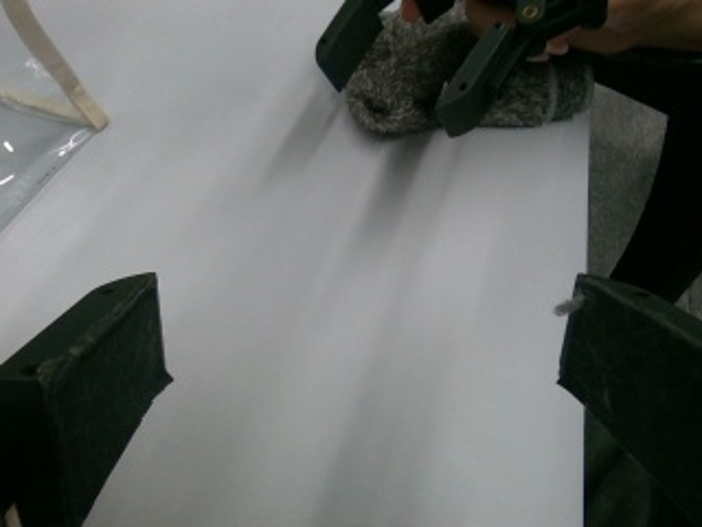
Q1. what is distance of point (224, 157) to the camera
[centimetres] Return JSON.
A1. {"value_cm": 27.2}

Q2. Relative to point (191, 387), how far back does point (180, 23) sit? [centimetres] Return JSON.
A2. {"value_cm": 14.2}

Q3. Along the viewing direction, how far away is point (468, 506)? [centimetres] Return JSON.
A3. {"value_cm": 18.8}

Q4. What is the true 3D distance from point (77, 110) to point (191, 387)? [centimetres] Return JSON.
A4. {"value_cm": 17.8}

